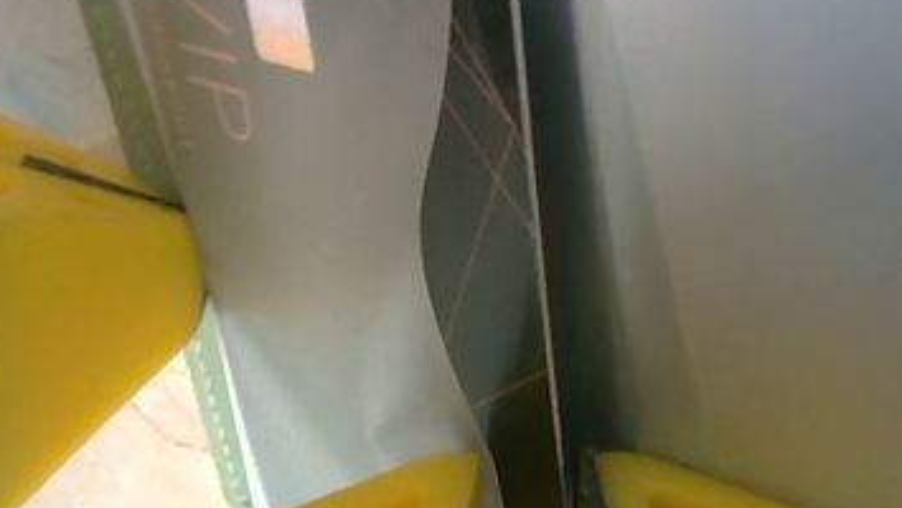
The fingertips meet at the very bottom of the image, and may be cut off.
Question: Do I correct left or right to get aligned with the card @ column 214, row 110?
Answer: From what I can see, left.

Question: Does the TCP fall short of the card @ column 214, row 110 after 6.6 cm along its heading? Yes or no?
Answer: No

